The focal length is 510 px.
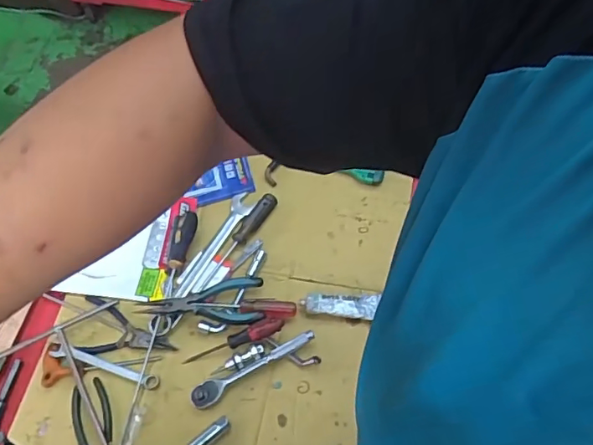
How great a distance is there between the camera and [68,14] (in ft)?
7.20

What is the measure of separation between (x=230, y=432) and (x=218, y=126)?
21.75 inches

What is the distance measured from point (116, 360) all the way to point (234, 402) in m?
0.19

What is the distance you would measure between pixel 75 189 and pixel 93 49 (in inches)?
80.90

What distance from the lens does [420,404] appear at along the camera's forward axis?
306 millimetres

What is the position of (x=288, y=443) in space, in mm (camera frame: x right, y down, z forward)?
(-11, 308, 713)

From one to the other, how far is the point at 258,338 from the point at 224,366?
0.06 meters

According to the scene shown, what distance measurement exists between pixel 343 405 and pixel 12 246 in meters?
0.58

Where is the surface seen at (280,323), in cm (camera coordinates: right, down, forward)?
(-2.4, 15.0, 76.3)

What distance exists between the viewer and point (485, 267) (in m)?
0.25

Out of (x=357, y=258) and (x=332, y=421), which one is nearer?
(x=332, y=421)

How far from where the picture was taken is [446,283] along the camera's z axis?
278 mm

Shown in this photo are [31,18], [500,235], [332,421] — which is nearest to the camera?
[500,235]

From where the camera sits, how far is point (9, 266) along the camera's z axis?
25.8 cm

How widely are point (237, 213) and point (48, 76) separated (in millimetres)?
1557

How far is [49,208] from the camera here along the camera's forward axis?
26.0 cm

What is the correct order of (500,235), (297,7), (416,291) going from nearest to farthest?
(500,235) < (297,7) < (416,291)

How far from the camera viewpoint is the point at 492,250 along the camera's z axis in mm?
247

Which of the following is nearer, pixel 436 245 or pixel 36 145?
pixel 36 145

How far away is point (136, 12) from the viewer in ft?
6.97

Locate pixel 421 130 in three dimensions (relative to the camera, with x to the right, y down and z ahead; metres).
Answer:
(0.068, -0.050, 0.278)

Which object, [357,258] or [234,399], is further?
[357,258]

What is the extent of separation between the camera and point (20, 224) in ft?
0.84
